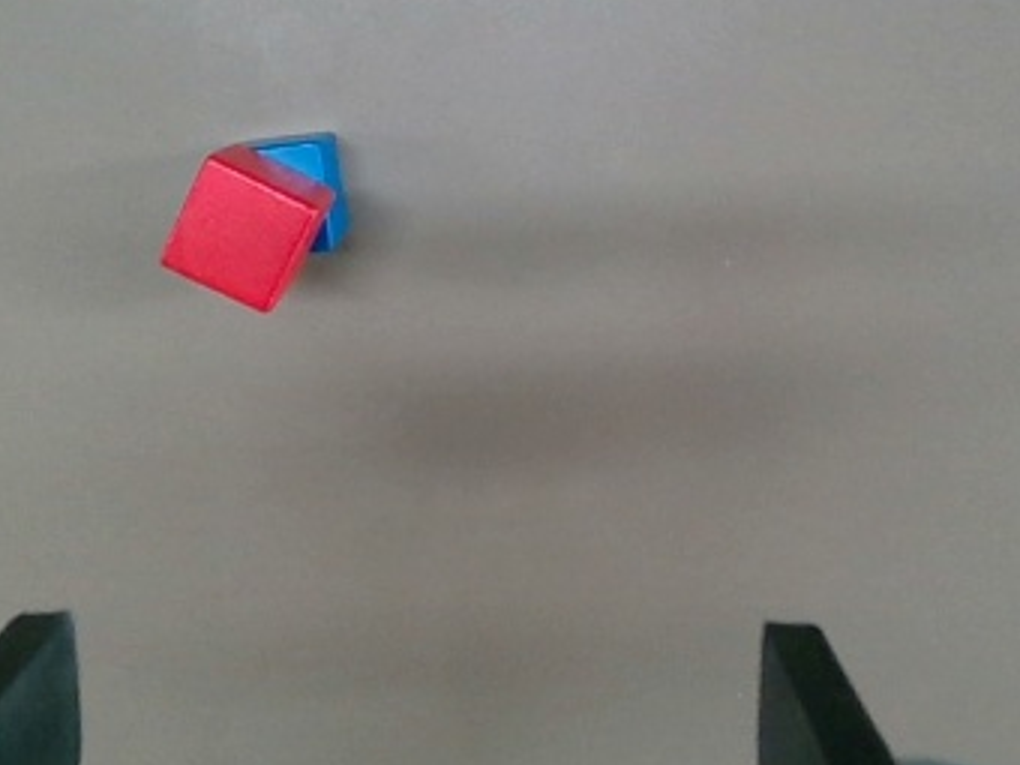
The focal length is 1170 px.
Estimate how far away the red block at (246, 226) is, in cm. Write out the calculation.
True size ≈ 5.2 cm
Endpoints: (187, 197), (305, 256)
Size in pixels = √((305 − 187)² + (256 − 197)²) = 132 px
Distance from the camera = focal length × true size / size in pixels = 1170 × 5.2 / 132 = 46.1 cm
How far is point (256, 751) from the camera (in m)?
0.60
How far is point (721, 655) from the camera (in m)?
0.59
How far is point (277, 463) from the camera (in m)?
0.57
